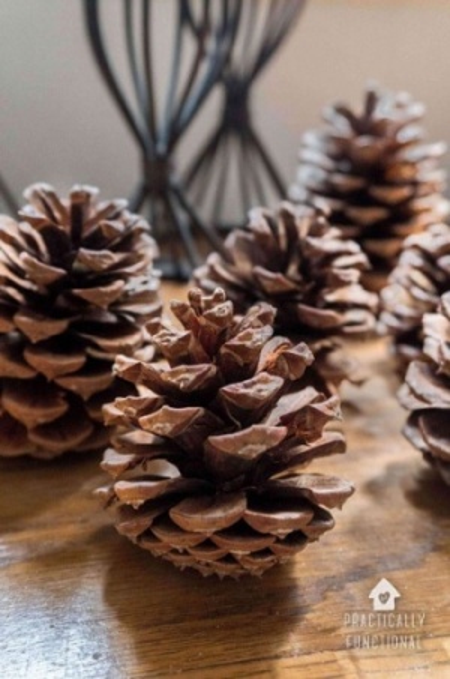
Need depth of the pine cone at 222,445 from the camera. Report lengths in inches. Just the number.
11.7

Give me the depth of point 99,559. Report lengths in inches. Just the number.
13.3

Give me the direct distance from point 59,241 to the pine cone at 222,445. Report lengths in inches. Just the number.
3.8

